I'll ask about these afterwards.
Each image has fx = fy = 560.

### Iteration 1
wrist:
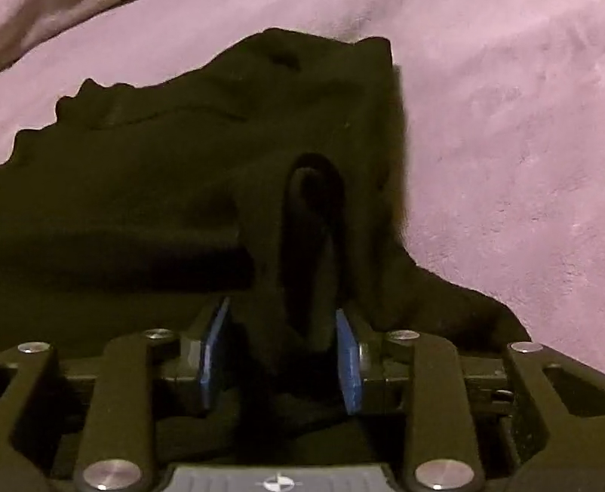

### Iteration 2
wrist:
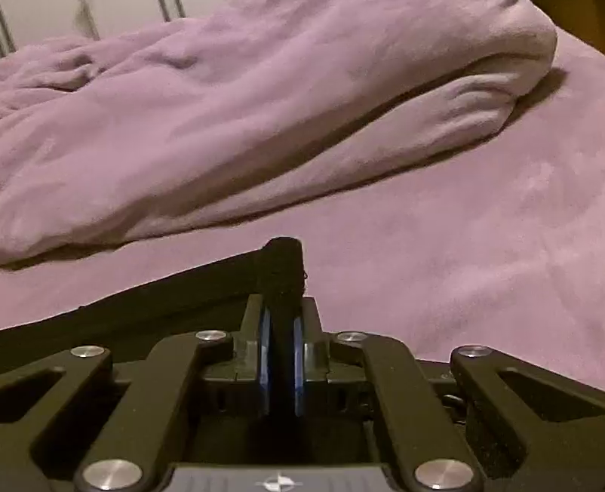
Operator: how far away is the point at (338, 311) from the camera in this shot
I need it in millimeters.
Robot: 425 mm or so.
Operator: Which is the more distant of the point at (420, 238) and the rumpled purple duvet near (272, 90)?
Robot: My answer is the rumpled purple duvet near (272, 90).
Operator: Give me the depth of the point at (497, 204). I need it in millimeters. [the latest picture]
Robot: The point at (497, 204) sits about 471 mm away.
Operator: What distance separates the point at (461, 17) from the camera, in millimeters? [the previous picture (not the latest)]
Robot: I'd say 255 mm.
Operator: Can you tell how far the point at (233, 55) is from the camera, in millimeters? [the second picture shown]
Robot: The point at (233, 55) sits about 710 mm away.
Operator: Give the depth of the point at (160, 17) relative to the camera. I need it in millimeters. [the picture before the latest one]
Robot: 413 mm, roughly.
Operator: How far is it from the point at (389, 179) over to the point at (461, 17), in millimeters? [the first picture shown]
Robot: Just about 107 mm.
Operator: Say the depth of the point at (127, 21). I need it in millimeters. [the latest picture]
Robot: Somewhere near 2074 mm.
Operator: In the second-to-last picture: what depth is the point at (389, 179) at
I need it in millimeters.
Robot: Close to 215 mm.
